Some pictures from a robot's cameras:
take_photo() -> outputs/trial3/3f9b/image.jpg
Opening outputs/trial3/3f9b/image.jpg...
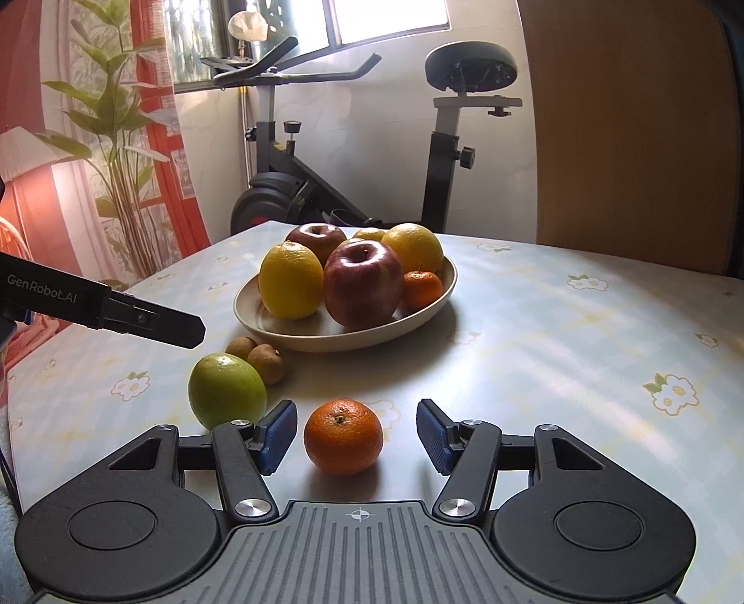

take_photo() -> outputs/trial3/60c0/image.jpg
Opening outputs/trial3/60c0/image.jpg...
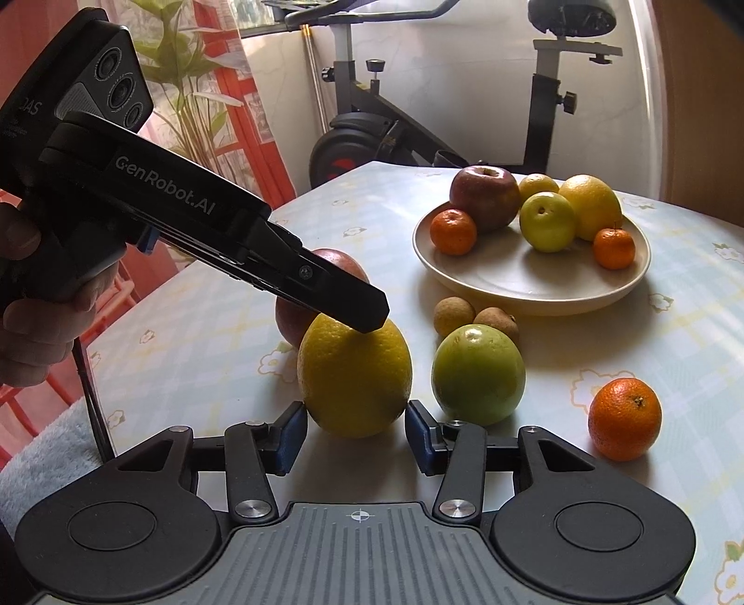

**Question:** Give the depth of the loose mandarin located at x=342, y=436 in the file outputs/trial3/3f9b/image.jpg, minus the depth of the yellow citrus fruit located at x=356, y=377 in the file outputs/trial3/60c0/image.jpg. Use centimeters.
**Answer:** 2.3 cm

